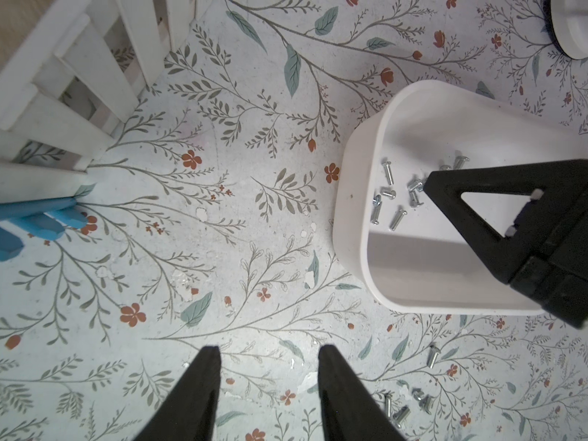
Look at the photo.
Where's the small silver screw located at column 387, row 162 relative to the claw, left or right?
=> Easy: right.
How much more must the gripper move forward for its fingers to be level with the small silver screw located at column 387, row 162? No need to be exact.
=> Roughly 18 centimetres ahead of the tips.
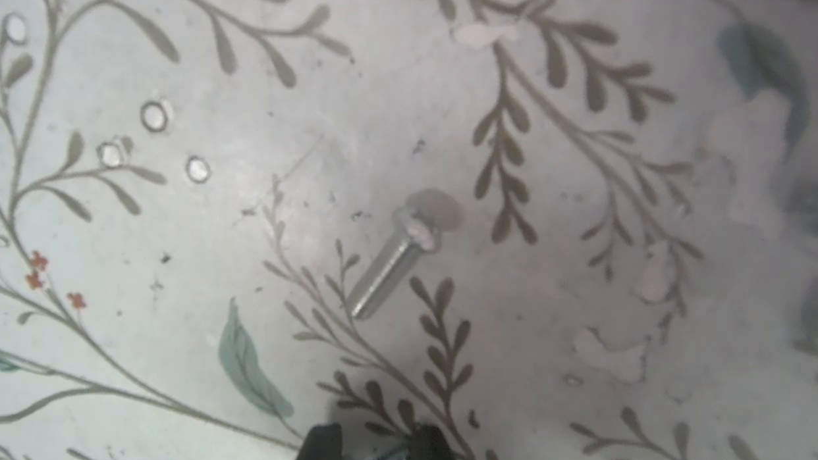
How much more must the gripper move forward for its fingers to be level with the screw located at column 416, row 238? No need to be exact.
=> Roughly 1 centimetre ahead of the tips.
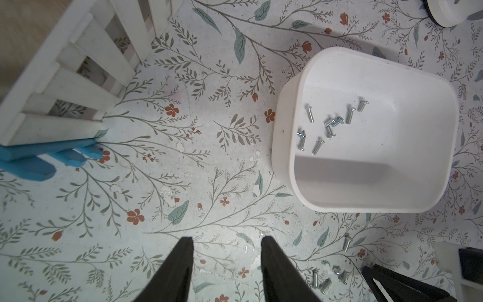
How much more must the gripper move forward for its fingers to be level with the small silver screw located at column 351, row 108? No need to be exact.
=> Roughly 19 centimetres ahead of the tips.
